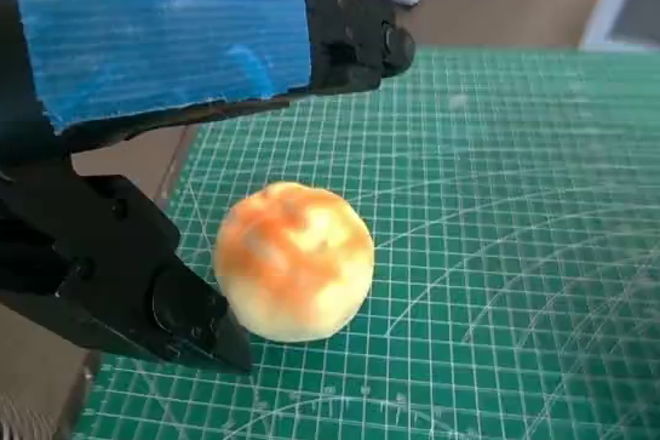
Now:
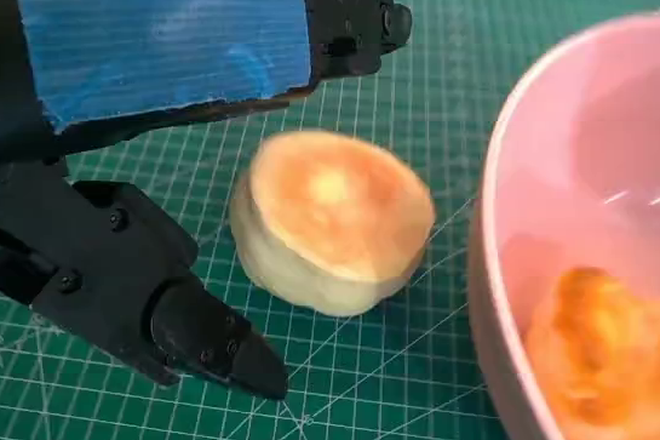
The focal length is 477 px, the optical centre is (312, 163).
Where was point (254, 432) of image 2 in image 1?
out of view
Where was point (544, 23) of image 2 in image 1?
out of view
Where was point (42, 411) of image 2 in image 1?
out of view
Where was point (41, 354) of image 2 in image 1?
[264, 439]
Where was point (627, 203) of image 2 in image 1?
out of view
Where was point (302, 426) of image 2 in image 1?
out of view
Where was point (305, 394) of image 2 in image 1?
out of view
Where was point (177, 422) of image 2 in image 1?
out of view
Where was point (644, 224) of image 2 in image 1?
out of view
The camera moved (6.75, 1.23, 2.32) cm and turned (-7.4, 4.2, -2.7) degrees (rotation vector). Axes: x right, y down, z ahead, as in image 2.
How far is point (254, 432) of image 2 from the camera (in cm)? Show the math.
Same point in image 1: out of view, so can't triangulate
Depth by eye ≈ 17.3 cm
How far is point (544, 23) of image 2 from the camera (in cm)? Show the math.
Same point in image 1: out of view, so can't triangulate
Depth by eye ≈ 30.1 cm
